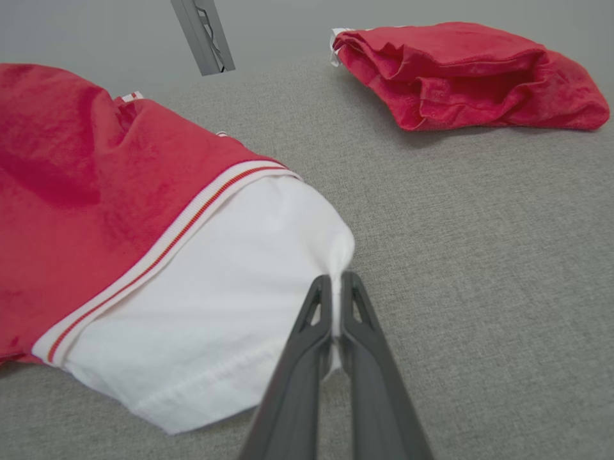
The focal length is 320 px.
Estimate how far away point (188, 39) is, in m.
0.555
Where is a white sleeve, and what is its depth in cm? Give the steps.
Location: (224, 301)
Opposite edges: (126, 407), (339, 215)
Size in pixels = √((339 - 126)² + (407 - 215)²) = 287 px
True size ≈ 11.0 cm
Distance from the camera = focal length · true size / size in pixels = 320 · 11.0 / 287 = 12.3 cm
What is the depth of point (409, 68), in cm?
18.4
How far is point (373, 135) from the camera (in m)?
0.217
